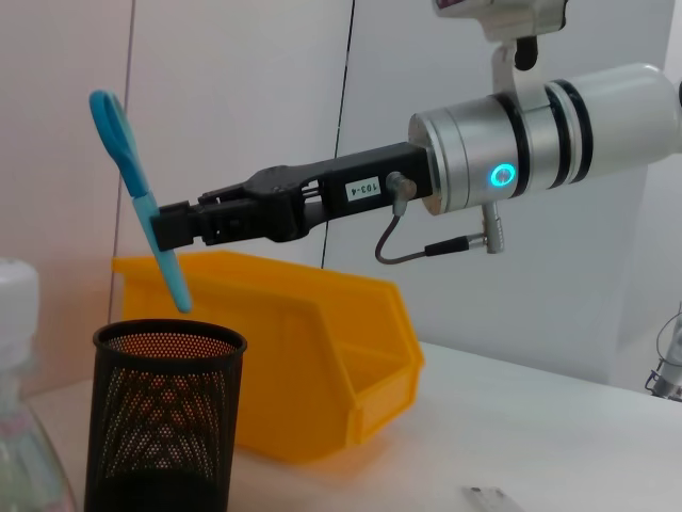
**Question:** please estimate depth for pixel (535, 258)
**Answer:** Estimated at 817 mm.

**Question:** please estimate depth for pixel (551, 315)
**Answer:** Estimated at 814 mm.

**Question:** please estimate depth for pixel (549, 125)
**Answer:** Estimated at 357 mm.

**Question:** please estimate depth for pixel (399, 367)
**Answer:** Estimated at 530 mm.

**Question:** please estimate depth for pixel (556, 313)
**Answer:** Estimated at 810 mm.

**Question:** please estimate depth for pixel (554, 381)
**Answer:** Estimated at 766 mm.

